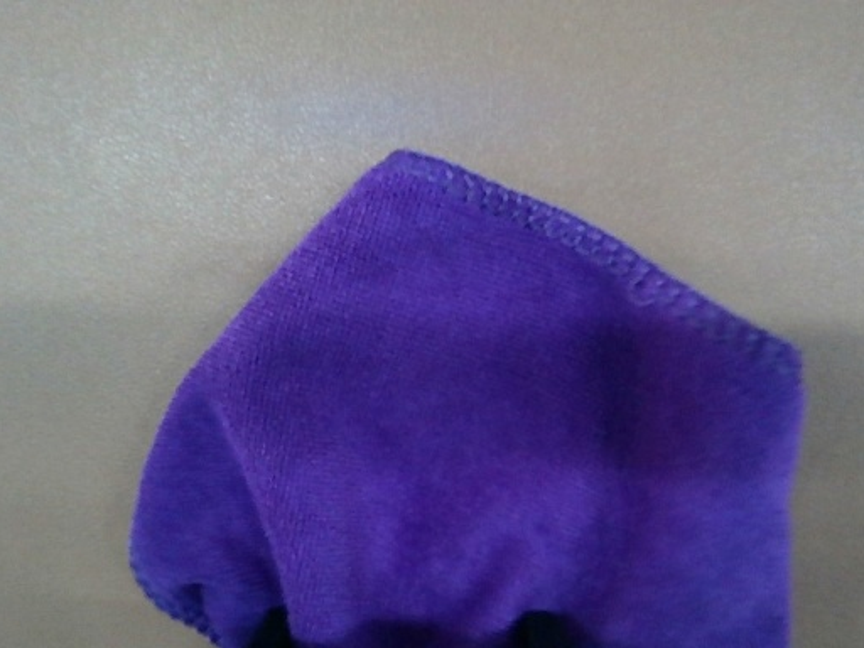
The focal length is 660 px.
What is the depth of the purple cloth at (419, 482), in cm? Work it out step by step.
True span ~ 13.0 cm
Opposite edges: (144, 473), (787, 496)
Span in pixels = sqrt((787 - 144)**2 + (496 - 473)**2) = 643 px
Distance from the camera = focal length * true span / span in pixels = 660 * 13.0 / 643 = 13.3 cm
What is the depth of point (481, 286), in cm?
12.9
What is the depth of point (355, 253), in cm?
12.7
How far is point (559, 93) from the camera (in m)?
0.131
